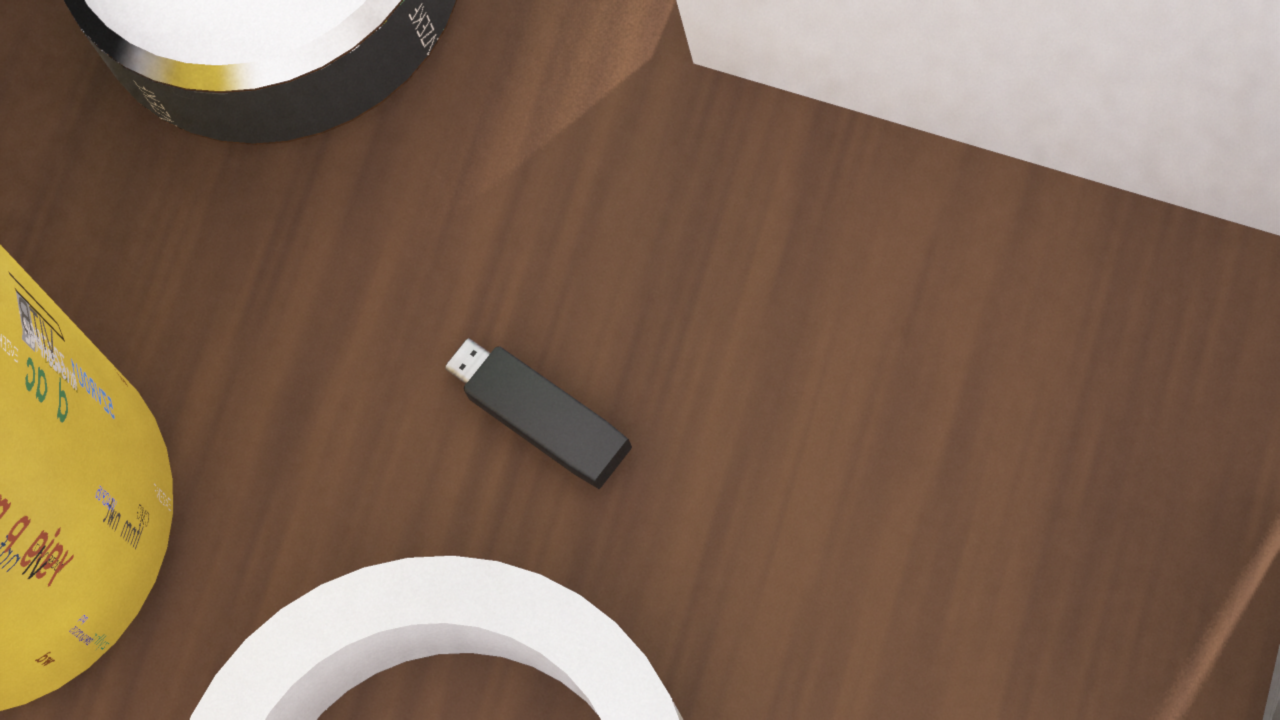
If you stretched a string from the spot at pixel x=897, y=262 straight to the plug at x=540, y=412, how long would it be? around 8.0 cm
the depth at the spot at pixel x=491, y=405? around 56.2 cm
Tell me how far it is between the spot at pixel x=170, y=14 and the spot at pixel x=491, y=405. around 10.6 cm
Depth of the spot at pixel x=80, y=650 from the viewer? around 54.7 cm
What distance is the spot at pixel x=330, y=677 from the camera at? around 54.0 cm
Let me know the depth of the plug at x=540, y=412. around 56.0 cm
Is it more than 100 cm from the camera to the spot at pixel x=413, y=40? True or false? false
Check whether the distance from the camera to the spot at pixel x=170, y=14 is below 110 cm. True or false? true
